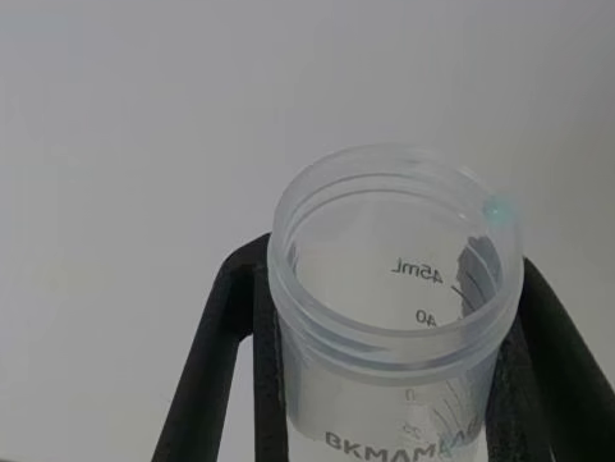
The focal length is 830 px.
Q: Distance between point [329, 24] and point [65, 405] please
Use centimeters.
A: 17.0cm
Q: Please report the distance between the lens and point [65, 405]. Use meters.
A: 0.305m
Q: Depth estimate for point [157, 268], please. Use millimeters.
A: 303mm
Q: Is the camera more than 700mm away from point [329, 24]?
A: no
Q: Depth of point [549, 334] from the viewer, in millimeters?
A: 105mm
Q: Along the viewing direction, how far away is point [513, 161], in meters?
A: 0.330m
